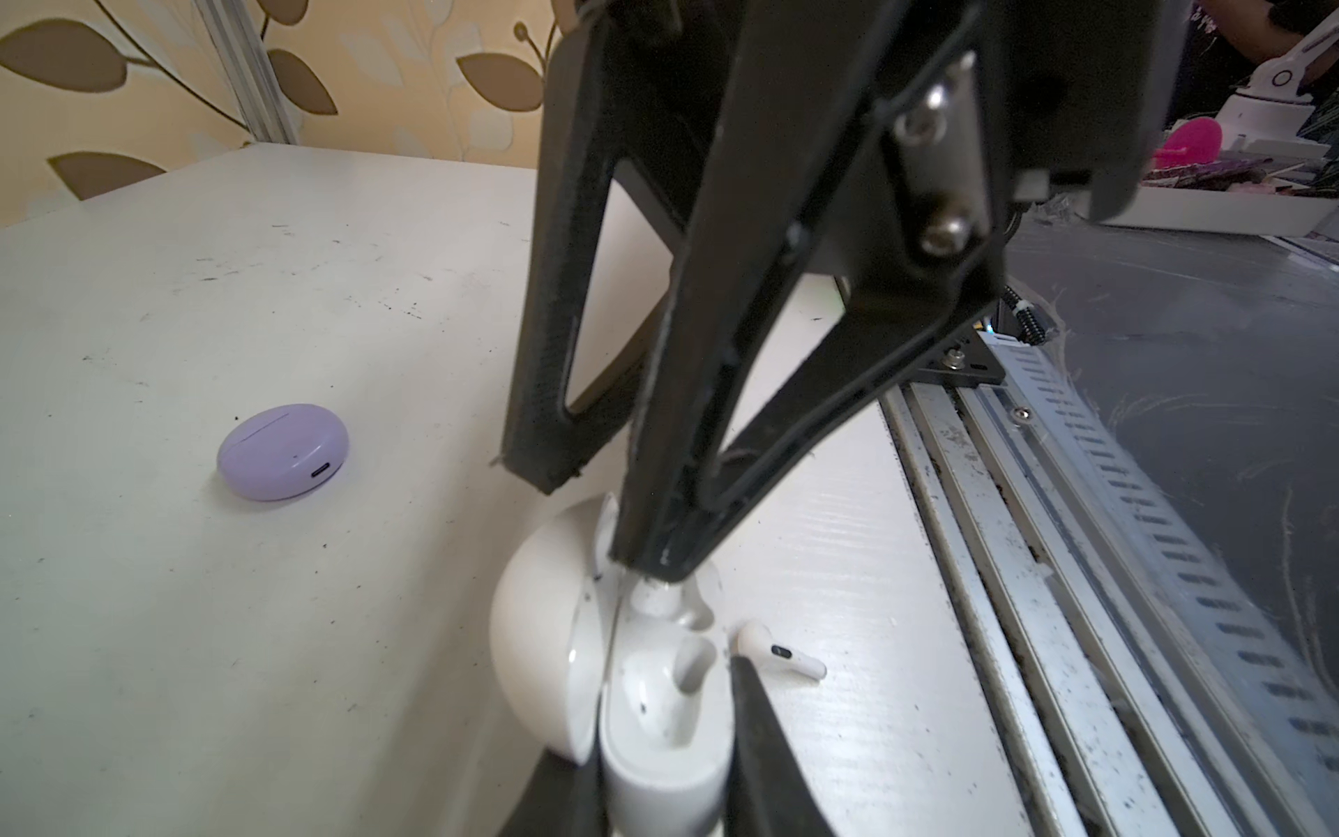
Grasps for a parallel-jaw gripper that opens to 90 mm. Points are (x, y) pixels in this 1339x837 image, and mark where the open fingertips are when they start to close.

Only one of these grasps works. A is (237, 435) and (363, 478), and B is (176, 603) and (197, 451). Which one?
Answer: A

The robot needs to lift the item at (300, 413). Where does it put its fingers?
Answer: [[202, 506], [370, 423]]

